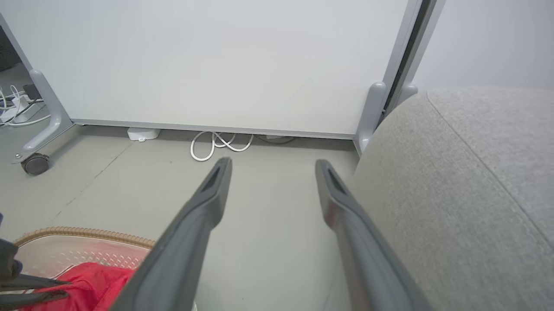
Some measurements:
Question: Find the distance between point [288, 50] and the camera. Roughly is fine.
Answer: About 49 cm

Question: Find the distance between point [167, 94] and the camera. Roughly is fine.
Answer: About 59 cm

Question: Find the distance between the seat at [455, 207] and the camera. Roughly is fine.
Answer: About 16 cm

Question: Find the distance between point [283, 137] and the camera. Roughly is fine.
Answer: About 74 cm

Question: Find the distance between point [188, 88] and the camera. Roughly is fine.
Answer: About 57 cm

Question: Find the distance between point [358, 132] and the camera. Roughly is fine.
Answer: About 61 cm

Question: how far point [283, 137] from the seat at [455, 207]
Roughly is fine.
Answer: About 60 cm

